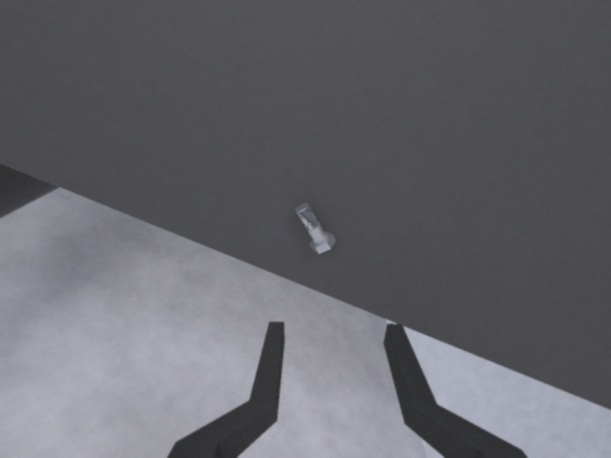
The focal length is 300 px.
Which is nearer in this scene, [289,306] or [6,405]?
[6,405]

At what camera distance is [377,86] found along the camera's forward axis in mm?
134

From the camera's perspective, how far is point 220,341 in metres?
0.539

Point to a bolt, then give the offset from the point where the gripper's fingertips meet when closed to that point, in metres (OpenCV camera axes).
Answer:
(315, 230), offset (-0.005, -0.036, 0.054)

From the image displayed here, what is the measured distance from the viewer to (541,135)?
0.144 meters

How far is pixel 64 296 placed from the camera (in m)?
0.472

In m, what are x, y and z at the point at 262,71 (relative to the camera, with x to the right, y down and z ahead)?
(-0.019, -0.070, 0.132)

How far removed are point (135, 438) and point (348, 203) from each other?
42.1 centimetres

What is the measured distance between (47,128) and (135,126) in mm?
43

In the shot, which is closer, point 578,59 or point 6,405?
point 578,59

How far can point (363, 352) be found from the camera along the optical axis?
69.2cm

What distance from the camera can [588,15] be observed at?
4.76 inches

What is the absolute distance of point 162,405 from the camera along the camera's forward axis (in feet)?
1.370

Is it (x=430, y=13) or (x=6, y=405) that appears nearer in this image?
(x=430, y=13)

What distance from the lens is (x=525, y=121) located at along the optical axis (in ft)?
0.464

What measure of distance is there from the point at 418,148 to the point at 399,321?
0.120m

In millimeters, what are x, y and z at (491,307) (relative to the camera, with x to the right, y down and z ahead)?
(125, 53, 201)

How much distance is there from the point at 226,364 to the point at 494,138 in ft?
1.674
